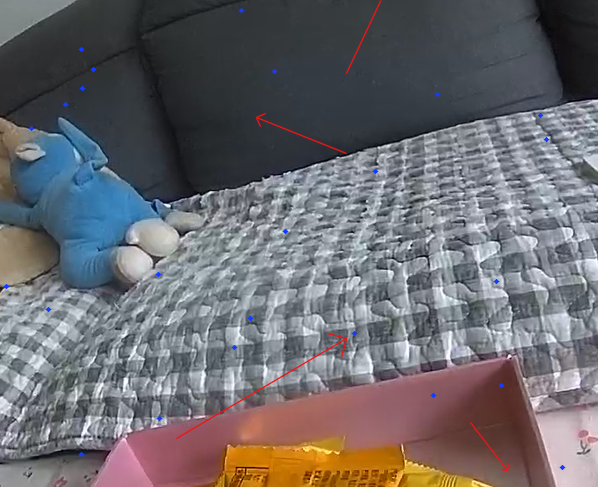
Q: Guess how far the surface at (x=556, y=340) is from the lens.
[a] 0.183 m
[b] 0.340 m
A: [b] 0.340 m
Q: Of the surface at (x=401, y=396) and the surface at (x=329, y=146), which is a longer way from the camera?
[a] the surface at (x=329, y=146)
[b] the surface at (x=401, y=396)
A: [a] the surface at (x=329, y=146)
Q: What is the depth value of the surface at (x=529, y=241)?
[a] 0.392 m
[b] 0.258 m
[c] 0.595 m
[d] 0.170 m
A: [a] 0.392 m
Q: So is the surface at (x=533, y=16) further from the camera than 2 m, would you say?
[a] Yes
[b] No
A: [b] No
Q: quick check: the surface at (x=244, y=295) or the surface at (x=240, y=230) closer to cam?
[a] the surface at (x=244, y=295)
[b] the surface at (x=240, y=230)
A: [a] the surface at (x=244, y=295)
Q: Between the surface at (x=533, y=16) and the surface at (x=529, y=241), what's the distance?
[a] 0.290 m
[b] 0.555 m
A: [b] 0.555 m
